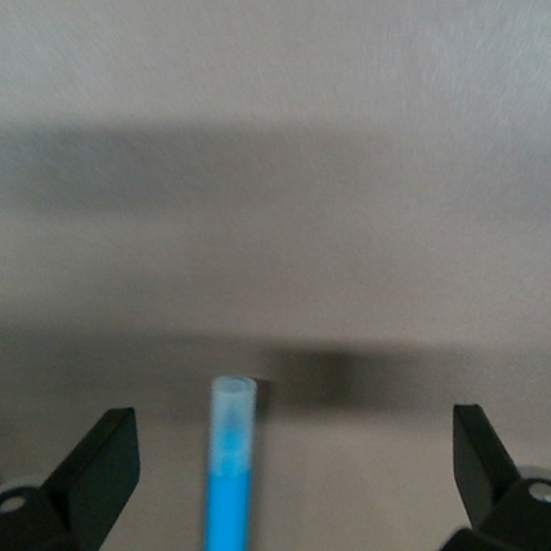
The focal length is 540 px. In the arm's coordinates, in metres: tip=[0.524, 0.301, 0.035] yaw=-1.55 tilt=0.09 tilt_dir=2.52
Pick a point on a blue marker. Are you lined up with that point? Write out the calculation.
Blue marker: pixel (234, 392)
Spot straight below the gripper: (305, 367)
Gap right in the picture ≈ -0.026 m
Gap up in the picture ≈ -0.009 m
Picture right, in the arm's axes = (cos(yaw), sin(yaw)) = (cos(-1.55), sin(-1.55)) = (0.021, -1.000)
Picture up, in the arm's axes = (-sin(yaw), cos(yaw)) = (1.000, 0.021)
Move = gap right * picture right + gap up * picture up = -0.026 * (0.021, -1.000) + (-0.009) * (1.000, 0.021) = (-0.010, 0.026) m
Goal = tip + move = (0.524, 0.301) + (-0.010, 0.026) = (0.514, 0.327) m
Length of the move = sqrt((-0.010)^2 + 0.026^2) = 0.028 m
Lined up (within 0.02 m)? 0.028 >= 0.02, so no
